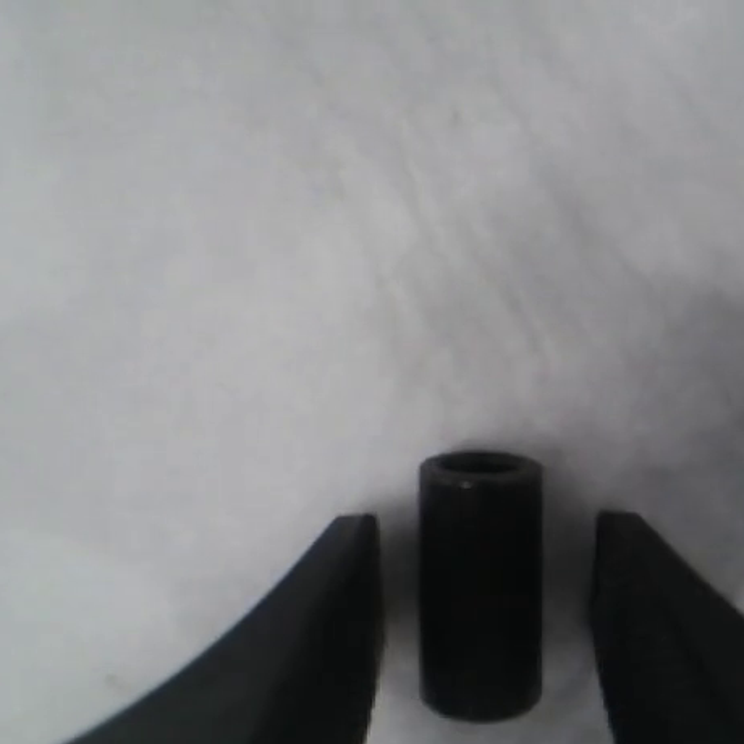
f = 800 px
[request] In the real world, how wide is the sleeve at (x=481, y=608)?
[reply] Approx. 0.7 inches.
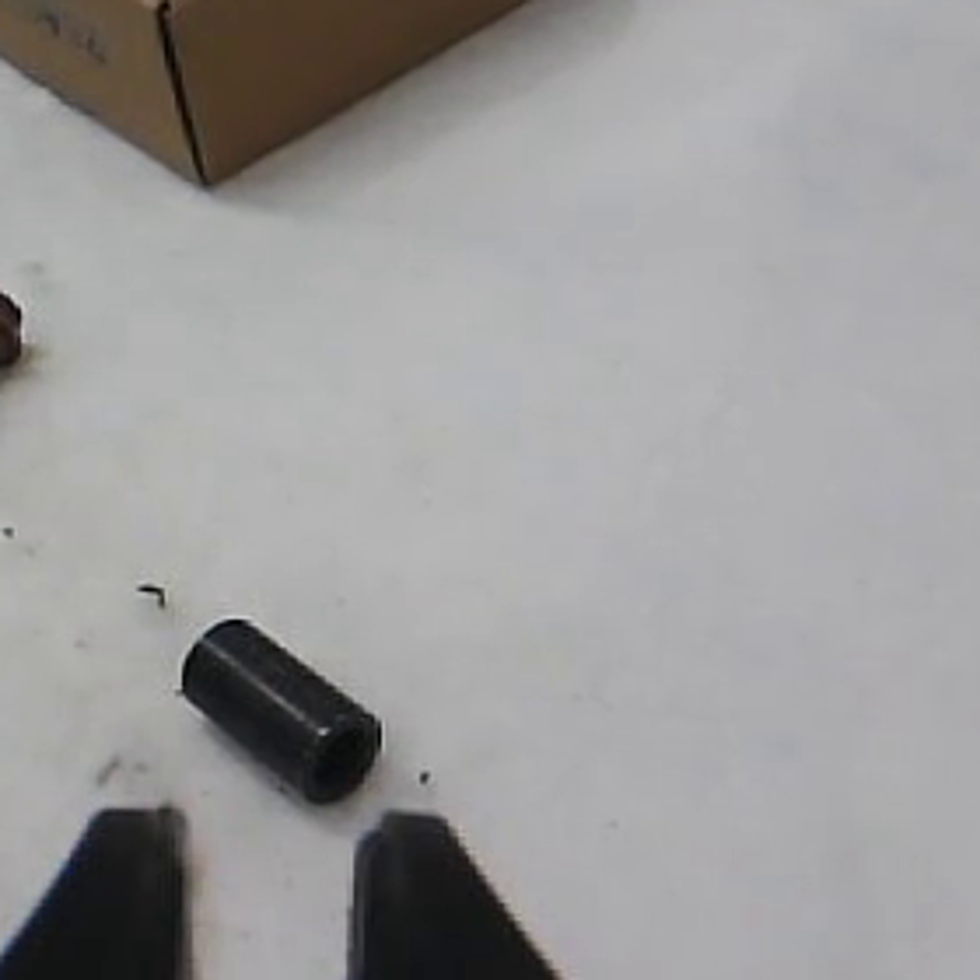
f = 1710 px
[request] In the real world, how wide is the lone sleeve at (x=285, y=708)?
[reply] Approx. 0.7 inches.
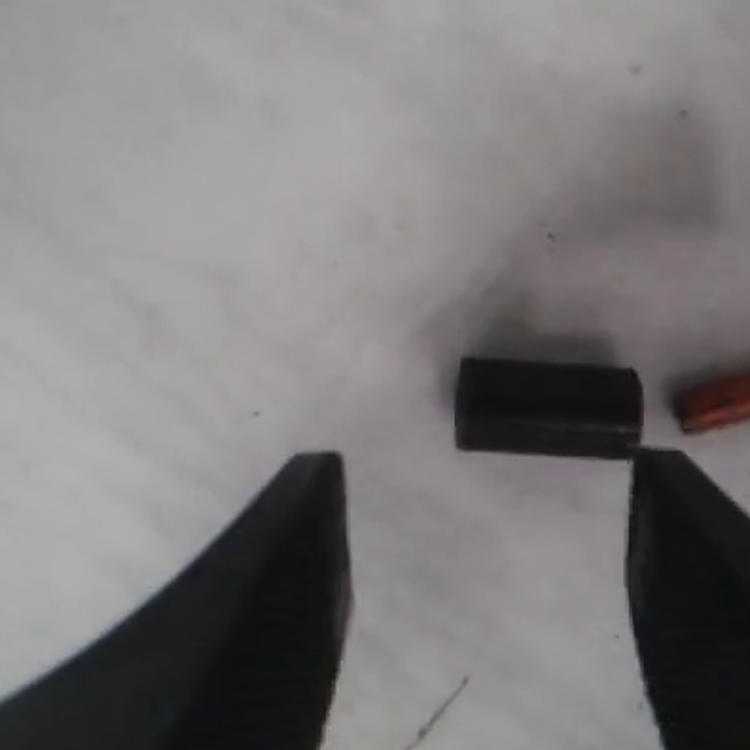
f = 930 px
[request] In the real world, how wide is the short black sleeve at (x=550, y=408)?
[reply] Approx. 0.7 inches.
